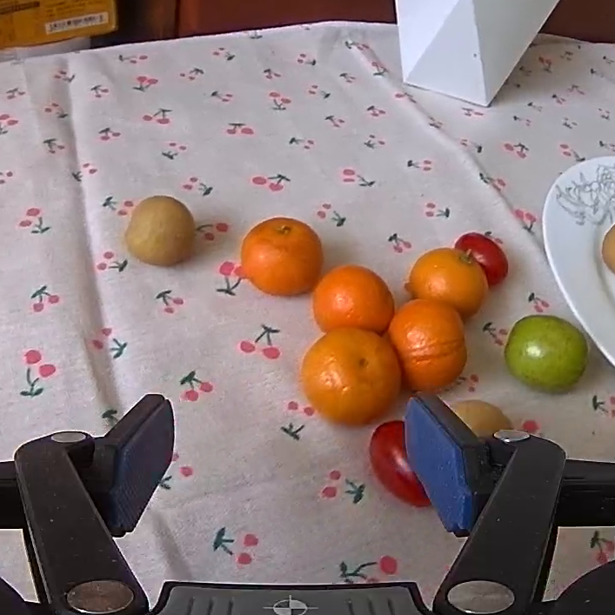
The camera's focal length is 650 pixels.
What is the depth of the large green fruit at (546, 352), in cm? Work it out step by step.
Real span: about 2.8 cm
Endpoints: (533, 388), (559, 317)
Span in the image = sqrt((559 - 533)^2 + (388 - 317)^2) = 76 px
Depth = focal length * real span / span in the image = 650 * 2.8 / 76 = 23.9 cm
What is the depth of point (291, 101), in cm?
36.5
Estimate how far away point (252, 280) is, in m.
0.245
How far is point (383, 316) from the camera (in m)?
0.226
